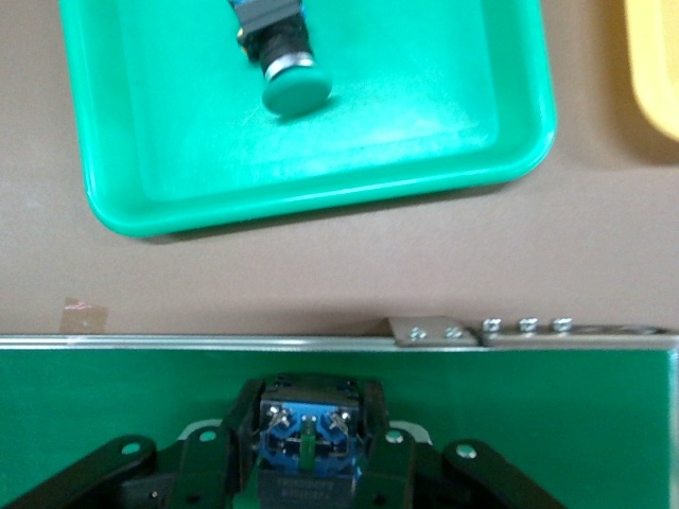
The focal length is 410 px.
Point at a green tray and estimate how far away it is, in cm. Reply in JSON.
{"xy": [424, 159], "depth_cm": 23.1}
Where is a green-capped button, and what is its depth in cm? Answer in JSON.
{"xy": [281, 64], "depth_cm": 20.8}
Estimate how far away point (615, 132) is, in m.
0.222
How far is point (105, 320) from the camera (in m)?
0.252
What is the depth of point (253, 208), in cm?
21.8
